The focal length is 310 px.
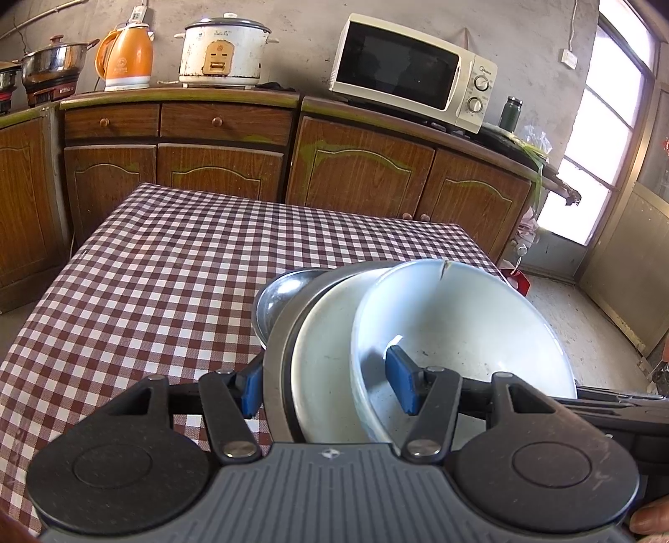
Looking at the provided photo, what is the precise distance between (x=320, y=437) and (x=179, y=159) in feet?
2.780

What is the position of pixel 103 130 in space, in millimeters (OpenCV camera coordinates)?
(-654, -439, 628)

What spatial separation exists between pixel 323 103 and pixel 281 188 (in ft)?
0.848

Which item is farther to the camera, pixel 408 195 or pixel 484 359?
pixel 408 195

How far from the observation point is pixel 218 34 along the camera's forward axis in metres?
0.606

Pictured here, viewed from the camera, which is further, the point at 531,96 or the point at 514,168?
the point at 531,96

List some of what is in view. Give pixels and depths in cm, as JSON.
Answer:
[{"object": "checked tablecloth", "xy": [167, 272], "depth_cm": 43.3}]

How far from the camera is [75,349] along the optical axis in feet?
0.903

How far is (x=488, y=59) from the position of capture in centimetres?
94.9

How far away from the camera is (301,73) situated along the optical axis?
0.992 meters

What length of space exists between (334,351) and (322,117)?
730 mm

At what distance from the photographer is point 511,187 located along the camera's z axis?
2.696ft

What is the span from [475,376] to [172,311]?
36.7cm

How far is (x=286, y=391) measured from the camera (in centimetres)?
10.2

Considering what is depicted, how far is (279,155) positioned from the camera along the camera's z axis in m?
0.755

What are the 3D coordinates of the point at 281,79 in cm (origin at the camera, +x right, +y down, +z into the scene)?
(-19.9, -78.5, 100.1)

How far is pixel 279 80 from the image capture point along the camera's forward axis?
3.290ft

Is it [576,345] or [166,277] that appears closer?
[166,277]
